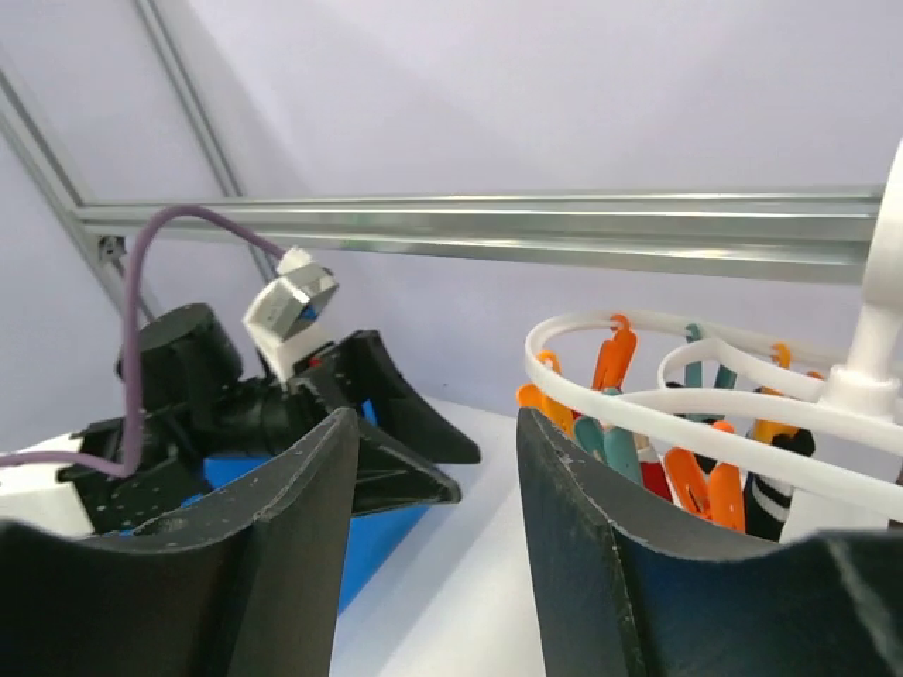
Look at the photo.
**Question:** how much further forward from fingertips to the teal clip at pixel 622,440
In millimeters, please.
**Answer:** 45

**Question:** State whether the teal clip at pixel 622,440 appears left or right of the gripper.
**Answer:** right

